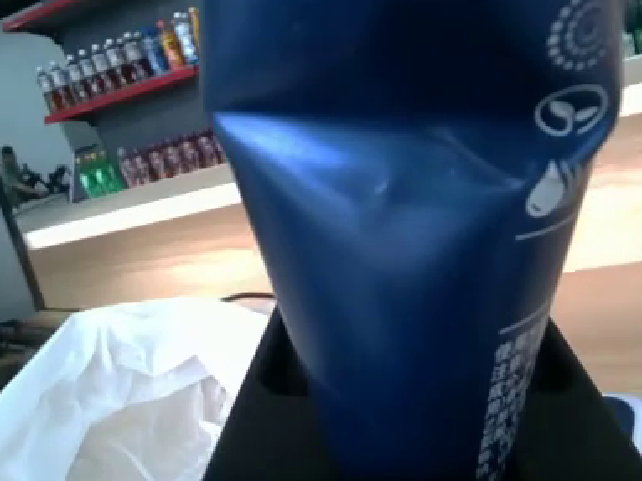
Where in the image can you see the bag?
[111,403]

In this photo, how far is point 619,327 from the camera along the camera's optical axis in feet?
1.350

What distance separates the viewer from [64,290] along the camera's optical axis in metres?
0.733

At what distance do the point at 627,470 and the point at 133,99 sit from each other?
7.463ft

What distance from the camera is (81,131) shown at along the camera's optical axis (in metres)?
2.389

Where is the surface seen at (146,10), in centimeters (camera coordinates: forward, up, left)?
(207.1, 83.8, 63.0)

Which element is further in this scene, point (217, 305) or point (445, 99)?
point (217, 305)

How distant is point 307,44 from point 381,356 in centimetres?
3.2

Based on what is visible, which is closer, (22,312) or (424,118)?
(424,118)

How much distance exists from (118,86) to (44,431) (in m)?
1.922

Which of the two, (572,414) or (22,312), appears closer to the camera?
(572,414)

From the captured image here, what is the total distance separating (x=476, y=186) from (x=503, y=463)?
0.131 ft

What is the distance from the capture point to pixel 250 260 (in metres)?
0.625

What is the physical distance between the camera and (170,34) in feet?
6.519

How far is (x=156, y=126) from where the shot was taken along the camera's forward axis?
2.167 m

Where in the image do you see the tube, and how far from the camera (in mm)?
(394, 201), 50 mm

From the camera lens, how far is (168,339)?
461mm

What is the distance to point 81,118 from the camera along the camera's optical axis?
2.228 m

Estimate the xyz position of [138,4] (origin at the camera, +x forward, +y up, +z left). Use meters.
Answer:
(2.068, 0.860, 0.658)
